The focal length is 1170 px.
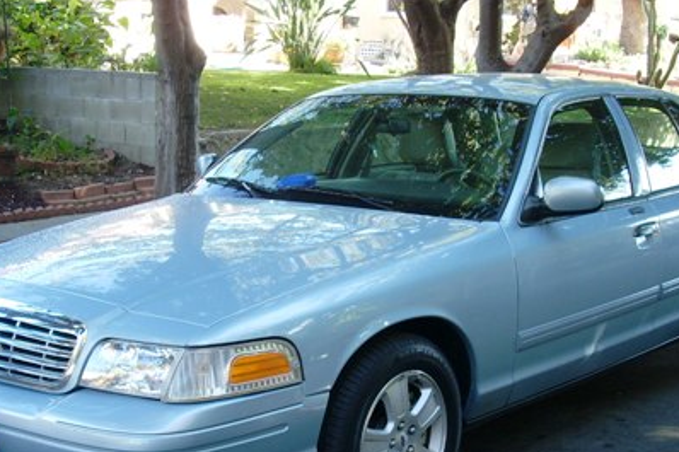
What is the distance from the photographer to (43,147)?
37.6 feet

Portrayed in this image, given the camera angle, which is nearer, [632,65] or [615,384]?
[615,384]

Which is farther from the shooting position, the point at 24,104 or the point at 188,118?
the point at 24,104

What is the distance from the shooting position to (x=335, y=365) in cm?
396

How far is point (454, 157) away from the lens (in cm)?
521

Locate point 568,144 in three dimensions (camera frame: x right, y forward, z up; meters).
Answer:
(1.07, 5.47, 0.38)

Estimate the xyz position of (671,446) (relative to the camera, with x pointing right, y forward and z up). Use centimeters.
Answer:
(155, 545, -103)

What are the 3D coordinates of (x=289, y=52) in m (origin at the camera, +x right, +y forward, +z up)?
(-0.91, 21.10, 3.14)

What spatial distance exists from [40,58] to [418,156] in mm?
8292

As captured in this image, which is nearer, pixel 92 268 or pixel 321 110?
pixel 92 268

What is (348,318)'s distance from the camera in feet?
13.1

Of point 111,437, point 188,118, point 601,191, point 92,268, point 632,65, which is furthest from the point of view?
point 632,65

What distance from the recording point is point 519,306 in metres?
4.73

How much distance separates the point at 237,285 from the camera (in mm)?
4030

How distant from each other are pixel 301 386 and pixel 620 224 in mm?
2155

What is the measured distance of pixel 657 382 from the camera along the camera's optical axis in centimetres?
647

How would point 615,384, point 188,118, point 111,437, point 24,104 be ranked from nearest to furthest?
point 111,437, point 615,384, point 188,118, point 24,104

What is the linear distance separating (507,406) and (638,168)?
153 centimetres

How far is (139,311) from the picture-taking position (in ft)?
12.7

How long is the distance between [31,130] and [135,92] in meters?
1.38

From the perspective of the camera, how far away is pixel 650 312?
564 cm

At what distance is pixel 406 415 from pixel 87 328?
4.04ft

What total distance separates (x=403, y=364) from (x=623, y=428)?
1.95 m
